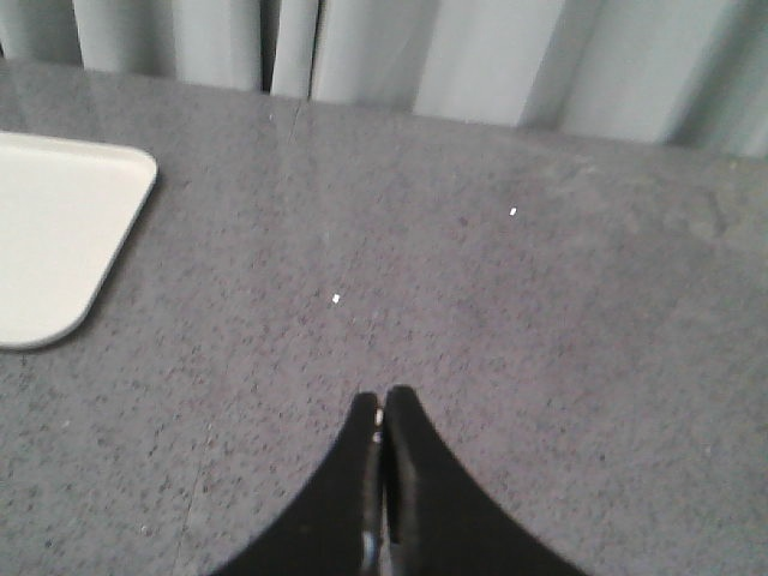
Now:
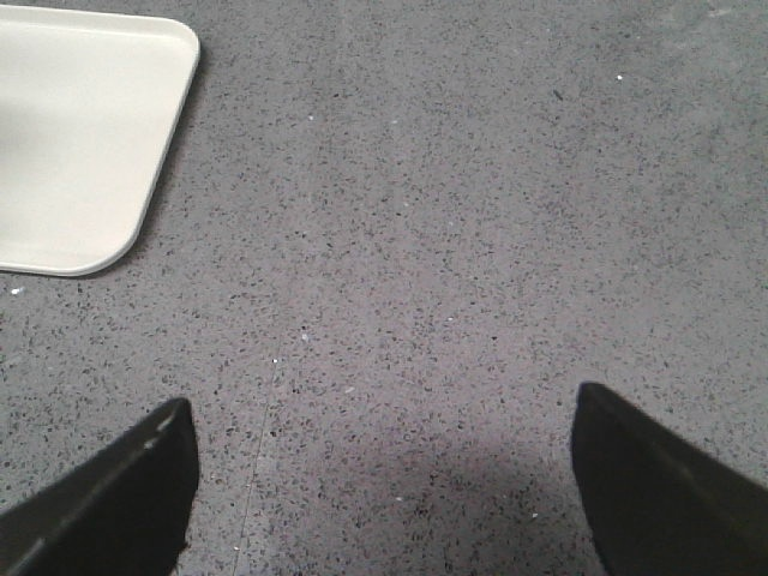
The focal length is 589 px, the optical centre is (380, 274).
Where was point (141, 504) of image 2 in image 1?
on the gripper
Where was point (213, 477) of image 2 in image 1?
[142, 529]
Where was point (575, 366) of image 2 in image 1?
[485, 431]
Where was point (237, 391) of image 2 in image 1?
[171, 452]
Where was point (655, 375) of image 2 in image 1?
[554, 438]
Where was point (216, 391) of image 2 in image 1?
[151, 452]
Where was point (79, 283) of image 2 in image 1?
[24, 357]
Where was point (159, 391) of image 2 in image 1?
[94, 452]
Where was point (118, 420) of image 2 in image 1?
[50, 477]
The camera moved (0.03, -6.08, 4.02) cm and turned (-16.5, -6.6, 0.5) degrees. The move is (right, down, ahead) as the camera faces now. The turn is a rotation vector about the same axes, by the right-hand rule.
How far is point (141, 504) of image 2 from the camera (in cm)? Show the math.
In image 1: it moves with the camera, so can't triangulate
Depth by eye ≈ 9.2 cm
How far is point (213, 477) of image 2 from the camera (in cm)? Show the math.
In image 1: (142, 529)
Lens distortion: small
Corrected for the turn = (142, 529) rotated by (16.5, 6.6, -0.5) degrees = (234, 341)
Parallax in y = 341 − 477 = -136 px
Pixels from centre = 341 − 274 = 67 px
Depth = (focal length × move down − pixels from centre × move ahead) ÷ parallax = (589 × (-6.08) − 67 × 4.02) ÷ (-136) = (-3581.12 − 269.34) ÷ (-136) = -3850.46 ÷ (-136) = 28.3 cm
